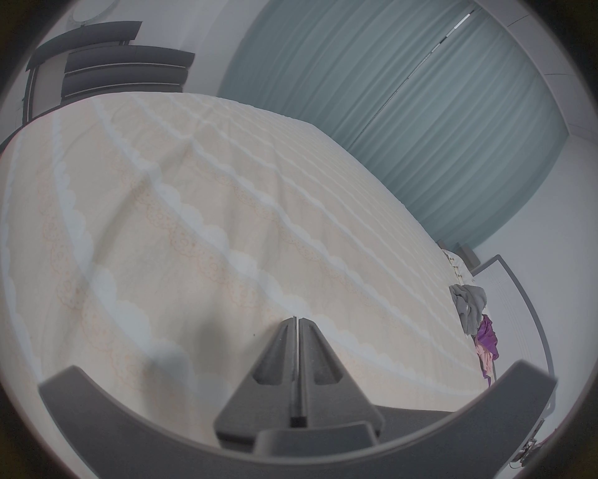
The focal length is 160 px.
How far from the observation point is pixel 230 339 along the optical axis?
81 millimetres

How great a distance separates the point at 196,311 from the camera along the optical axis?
79 mm

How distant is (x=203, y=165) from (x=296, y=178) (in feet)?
0.466

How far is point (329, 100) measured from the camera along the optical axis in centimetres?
111.2

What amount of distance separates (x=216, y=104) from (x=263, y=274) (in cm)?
44.5

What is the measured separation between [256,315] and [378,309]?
146mm

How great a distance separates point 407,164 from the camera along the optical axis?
3.815ft

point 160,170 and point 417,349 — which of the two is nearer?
point 160,170

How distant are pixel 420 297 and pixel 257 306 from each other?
0.323m

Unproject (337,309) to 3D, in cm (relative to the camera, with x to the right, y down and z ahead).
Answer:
(3.5, 6.3, 13.9)

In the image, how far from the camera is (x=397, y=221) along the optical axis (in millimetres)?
515

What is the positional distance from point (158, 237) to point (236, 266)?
58 millimetres

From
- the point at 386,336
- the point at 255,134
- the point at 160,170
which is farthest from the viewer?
the point at 255,134

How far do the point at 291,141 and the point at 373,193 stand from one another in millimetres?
346

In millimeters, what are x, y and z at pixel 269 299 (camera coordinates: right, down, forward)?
(-20, 42, 110)

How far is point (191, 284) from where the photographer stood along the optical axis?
0.281 ft

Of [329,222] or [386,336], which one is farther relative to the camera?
[329,222]

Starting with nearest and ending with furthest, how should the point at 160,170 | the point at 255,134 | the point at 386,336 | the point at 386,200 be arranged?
the point at 160,170 → the point at 386,336 → the point at 255,134 → the point at 386,200

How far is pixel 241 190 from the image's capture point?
6.31 inches

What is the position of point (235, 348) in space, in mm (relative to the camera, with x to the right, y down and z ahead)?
(-36, 62, 79)

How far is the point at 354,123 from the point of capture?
3.777 ft

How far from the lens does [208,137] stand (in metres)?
0.189

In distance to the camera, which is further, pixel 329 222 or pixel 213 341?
pixel 329 222
